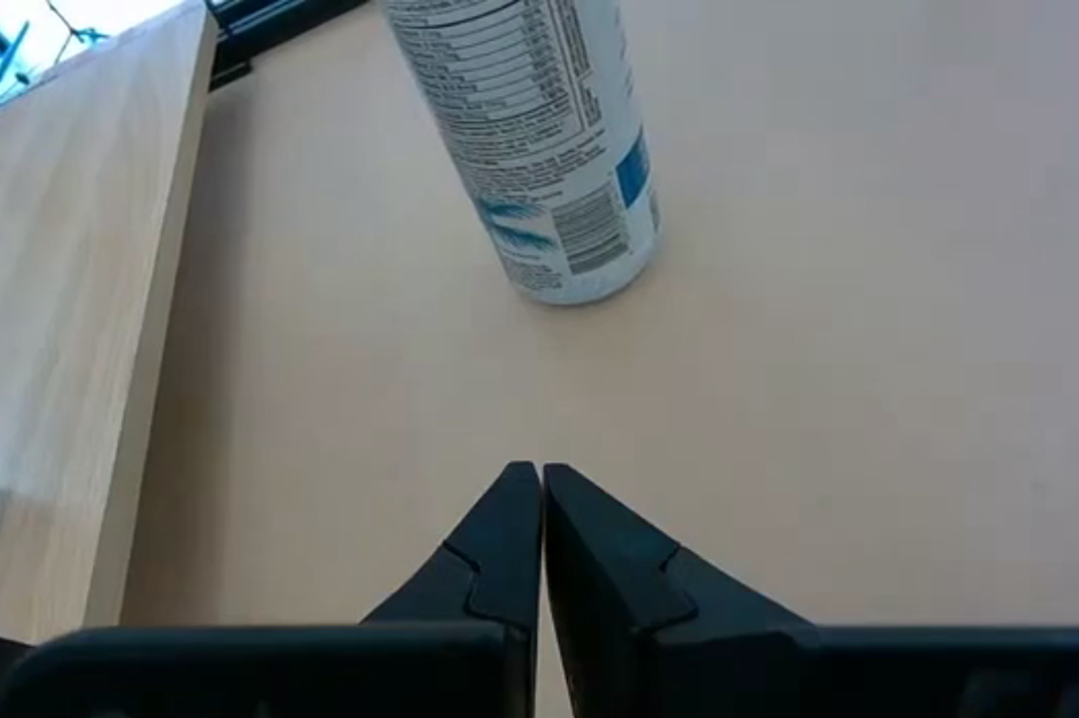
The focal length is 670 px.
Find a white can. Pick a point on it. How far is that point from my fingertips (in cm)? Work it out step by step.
Where the fingertips would meet: at (537, 493), depth ≈ 11.0 cm
White can: at (517, 60), depth ≈ 16.7 cm
Forward = object depth − fingertip depth = 16.7 − 11.0 = 5.7 cm
Right of the fingertips ≈ 0.0 cm
Down from the fingertips ≈ -9.9 cm
Straight-line distance = √(forward² + right² + down²) = √(5.7² + 0.0² + (-9.9)²) = 11.4 cm
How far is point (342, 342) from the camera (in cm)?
26.8
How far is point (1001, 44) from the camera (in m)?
0.230
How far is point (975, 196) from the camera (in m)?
0.201
